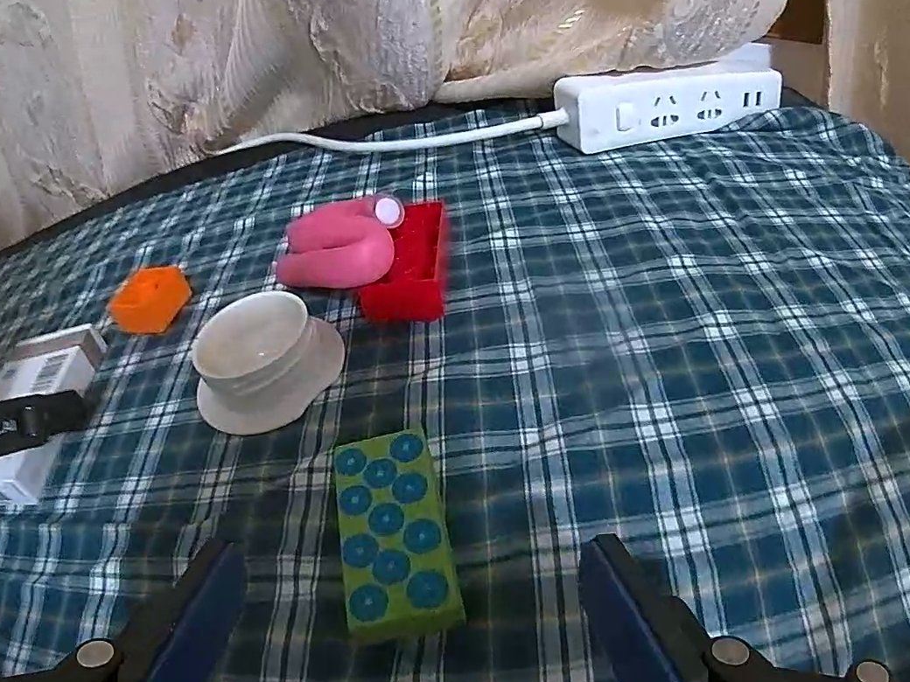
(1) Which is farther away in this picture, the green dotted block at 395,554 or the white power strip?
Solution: the white power strip
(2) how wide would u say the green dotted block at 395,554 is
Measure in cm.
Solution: 3 centimeters
